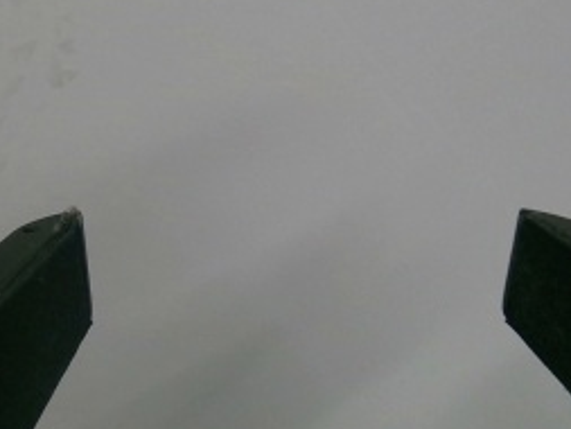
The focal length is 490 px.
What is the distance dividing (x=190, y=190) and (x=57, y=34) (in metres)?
0.119

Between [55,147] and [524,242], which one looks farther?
[55,147]

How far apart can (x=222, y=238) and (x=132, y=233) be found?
3.3 centimetres

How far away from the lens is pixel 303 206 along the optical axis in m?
0.186

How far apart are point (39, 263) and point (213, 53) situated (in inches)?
6.99

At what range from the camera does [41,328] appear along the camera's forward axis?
0.246 ft

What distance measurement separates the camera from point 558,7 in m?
0.262

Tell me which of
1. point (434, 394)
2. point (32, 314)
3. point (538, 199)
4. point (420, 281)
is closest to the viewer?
point (32, 314)

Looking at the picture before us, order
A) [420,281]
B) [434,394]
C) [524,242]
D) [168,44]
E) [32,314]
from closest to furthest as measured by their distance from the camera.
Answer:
[32,314] → [524,242] → [434,394] → [420,281] → [168,44]

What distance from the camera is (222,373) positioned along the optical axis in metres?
0.152

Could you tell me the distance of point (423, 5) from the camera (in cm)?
25.8

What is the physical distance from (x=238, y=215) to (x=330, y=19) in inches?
4.94

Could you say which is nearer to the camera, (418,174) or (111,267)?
(111,267)

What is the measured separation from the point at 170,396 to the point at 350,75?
0.515 ft

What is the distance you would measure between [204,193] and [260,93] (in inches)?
2.30

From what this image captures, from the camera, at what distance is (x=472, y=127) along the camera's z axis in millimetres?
213

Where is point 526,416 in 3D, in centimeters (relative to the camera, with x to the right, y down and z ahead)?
(7.0, 5.9, 15.0)

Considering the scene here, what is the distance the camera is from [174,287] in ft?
0.544

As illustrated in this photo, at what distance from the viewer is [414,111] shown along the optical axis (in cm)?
21.6

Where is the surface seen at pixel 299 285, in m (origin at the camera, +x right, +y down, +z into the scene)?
(0.004, 0.024, 0.169)

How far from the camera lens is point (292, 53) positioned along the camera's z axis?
23.3cm

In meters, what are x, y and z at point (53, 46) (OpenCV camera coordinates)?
(-0.113, -0.082, 0.228)

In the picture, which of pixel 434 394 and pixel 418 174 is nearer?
pixel 434 394
